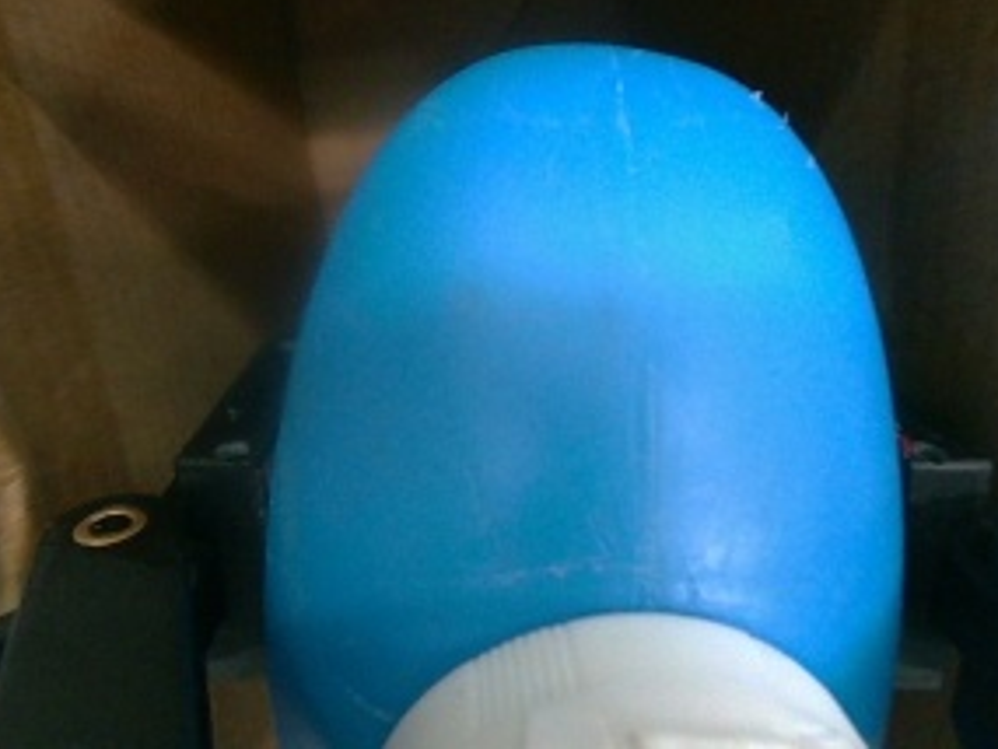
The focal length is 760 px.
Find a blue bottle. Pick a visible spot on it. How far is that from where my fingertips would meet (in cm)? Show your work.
Where the fingertips would meet: at (533, 380), depth ≈ 11.4 cm
Blue bottle: at (586, 397), depth ≈ 6.5 cm
Forward = object depth − fingertip depth = 6.5 − 11.4 = -4.9 cm
Right of the fingertips ≈ 0.1 cm
Down from the fingertips ≈ -0.2 cm
Distance = √(forward² + right² + down²) = √((-4.9)² + 0.1² + (-0.2)²) = 4.9 cm
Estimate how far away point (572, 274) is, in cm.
6.8
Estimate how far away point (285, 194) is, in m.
0.194
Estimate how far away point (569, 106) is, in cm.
7.5
